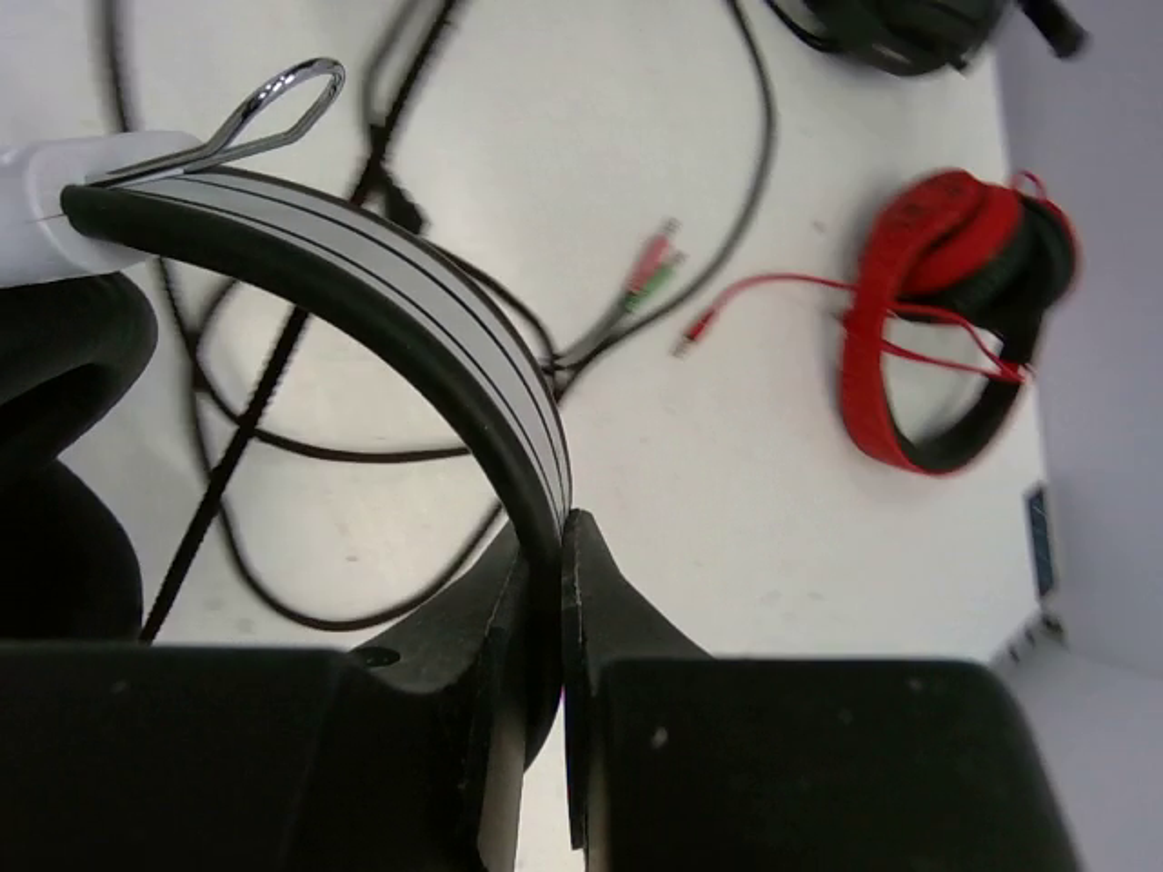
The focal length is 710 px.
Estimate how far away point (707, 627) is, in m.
0.413
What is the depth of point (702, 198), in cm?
38.2
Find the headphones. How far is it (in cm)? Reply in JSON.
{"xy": [967, 253], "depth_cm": 38.7}
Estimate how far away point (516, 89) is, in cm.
32.1
